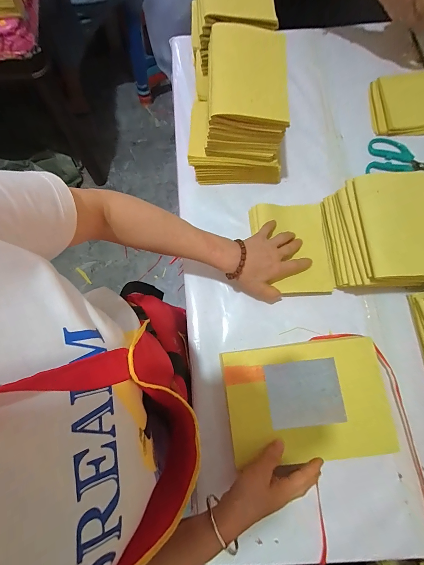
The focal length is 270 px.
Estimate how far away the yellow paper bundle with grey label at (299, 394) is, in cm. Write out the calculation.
Edge pixels: (228, 415), (387, 393)
True size ≈ 23.9 cm
Apparent size = sqrt((387 - 228)^2 + (415 - 393)^2) = 161 px
Distance = focal length * true size / apparent size = 270 * 23.9 / 161 = 40.1 cm
